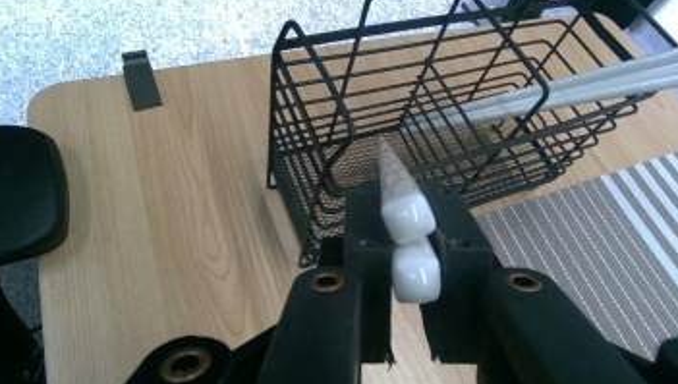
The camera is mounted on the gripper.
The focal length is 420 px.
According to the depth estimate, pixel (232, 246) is 11.0 inches from the camera.
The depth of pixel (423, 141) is 13.3 inches.
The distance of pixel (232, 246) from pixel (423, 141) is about 6.6 inches.
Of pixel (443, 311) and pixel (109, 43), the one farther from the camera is pixel (109, 43).
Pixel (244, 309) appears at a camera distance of 10.3 inches.
